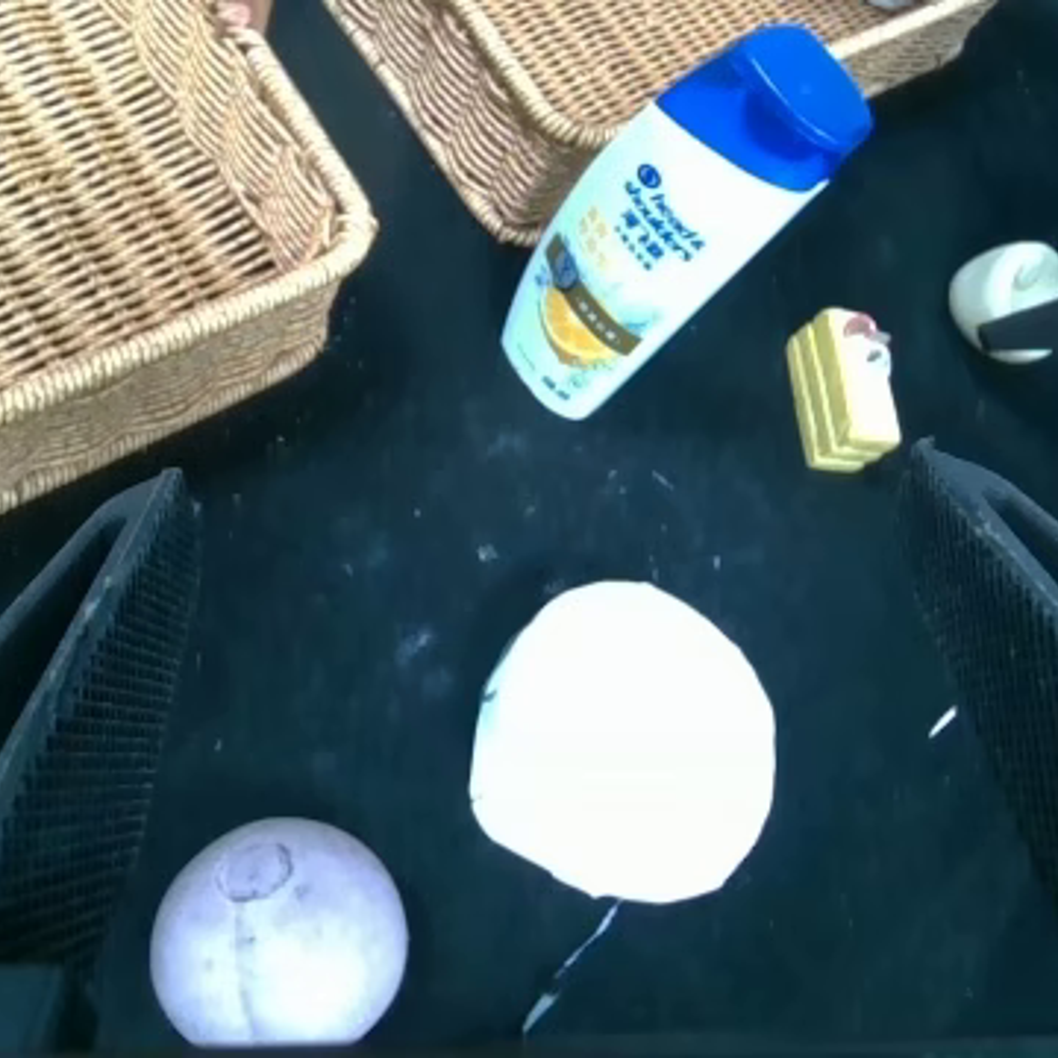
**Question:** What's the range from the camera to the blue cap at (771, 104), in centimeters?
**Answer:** From where the picture was taken, the blue cap at (771, 104) is about 25.5 cm away.

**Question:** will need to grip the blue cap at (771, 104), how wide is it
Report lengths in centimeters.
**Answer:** A gripper closing on the blue cap at (771, 104) needs an opening of about 4.7 cm.

